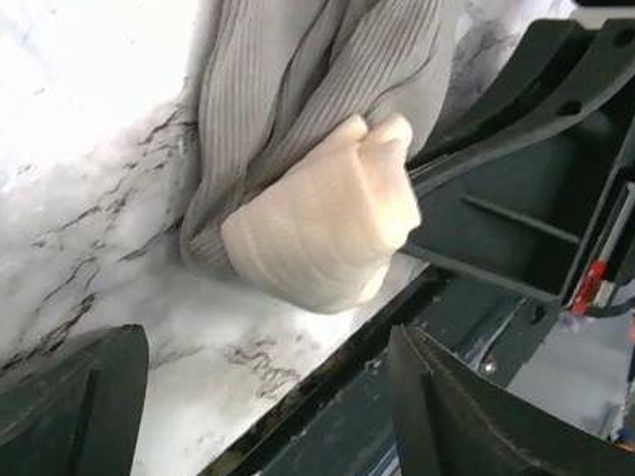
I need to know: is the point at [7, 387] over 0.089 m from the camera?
Yes

